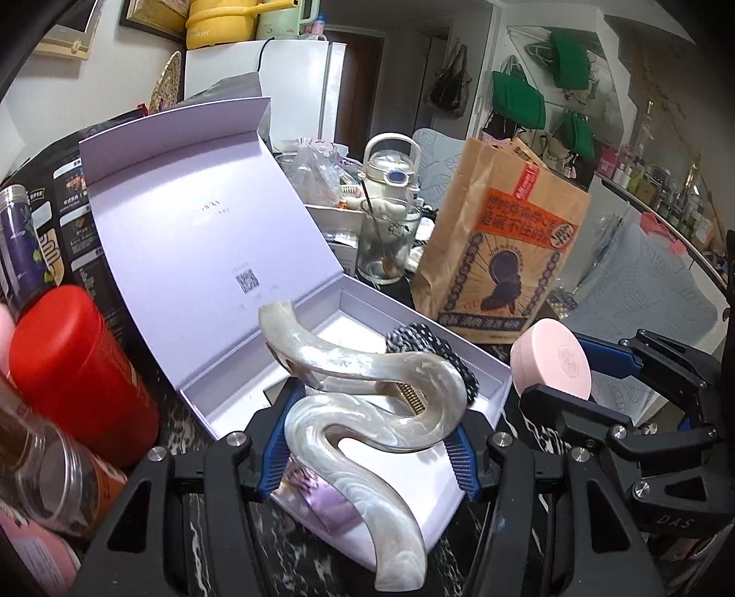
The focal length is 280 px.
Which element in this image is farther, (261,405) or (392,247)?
(392,247)

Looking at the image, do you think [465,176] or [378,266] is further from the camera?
[378,266]

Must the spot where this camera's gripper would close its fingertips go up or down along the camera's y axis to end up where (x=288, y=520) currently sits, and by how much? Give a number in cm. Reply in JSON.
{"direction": "down", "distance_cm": 13.6}

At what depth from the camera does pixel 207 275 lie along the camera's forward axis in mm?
223

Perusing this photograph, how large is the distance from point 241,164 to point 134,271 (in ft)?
0.55

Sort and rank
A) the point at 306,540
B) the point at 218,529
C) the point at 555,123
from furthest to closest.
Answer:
the point at 555,123 > the point at 306,540 > the point at 218,529

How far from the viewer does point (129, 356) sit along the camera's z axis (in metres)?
0.23

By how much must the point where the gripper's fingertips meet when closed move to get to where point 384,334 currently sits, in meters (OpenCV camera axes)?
(0.022, -0.007, 0.205)

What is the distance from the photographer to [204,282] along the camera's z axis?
0.22 metres

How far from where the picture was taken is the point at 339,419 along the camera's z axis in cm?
8.8

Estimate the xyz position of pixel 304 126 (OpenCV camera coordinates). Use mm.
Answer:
(-201, -597, 757)

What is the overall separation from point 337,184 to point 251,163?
0.16 meters

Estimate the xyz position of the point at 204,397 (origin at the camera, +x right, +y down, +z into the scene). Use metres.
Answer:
(-0.144, 0.077, 0.214)

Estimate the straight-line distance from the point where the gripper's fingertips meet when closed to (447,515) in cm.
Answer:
12.3

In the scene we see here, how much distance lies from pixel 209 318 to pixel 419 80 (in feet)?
10.64

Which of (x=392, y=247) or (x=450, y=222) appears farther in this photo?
(x=392, y=247)

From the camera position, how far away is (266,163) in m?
0.29

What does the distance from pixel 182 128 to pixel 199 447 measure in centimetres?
31.6

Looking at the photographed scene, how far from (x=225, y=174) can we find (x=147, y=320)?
0.17 m

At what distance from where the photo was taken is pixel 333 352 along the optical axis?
0.10 meters

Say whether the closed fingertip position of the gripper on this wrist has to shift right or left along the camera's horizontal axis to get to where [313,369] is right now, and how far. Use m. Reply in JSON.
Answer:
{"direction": "left", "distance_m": 0.019}

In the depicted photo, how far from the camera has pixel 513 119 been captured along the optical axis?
131.4cm

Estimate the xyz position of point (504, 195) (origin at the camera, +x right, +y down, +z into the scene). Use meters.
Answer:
(0.125, -0.105, 0.220)

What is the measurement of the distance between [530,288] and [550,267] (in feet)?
0.12

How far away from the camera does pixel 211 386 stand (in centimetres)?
21.7

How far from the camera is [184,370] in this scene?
0.19 metres

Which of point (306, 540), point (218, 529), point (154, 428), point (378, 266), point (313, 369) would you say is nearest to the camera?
point (218, 529)
